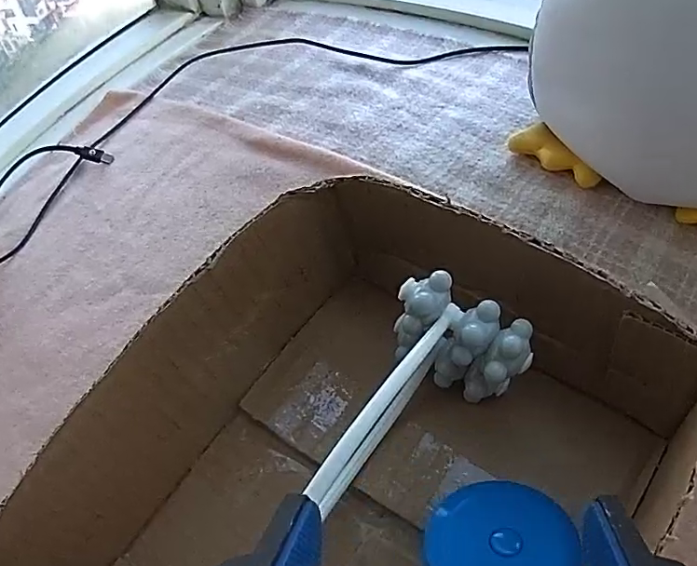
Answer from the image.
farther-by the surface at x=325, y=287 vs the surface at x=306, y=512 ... 14.9 cm
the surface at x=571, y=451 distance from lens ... 18.9 cm
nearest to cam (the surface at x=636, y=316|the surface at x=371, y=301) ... the surface at x=636, y=316
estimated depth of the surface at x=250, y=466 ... 21.8 cm
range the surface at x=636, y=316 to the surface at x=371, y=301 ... 12.0 cm
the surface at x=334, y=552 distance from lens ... 18.9 cm
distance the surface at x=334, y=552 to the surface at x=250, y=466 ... 5.0 cm
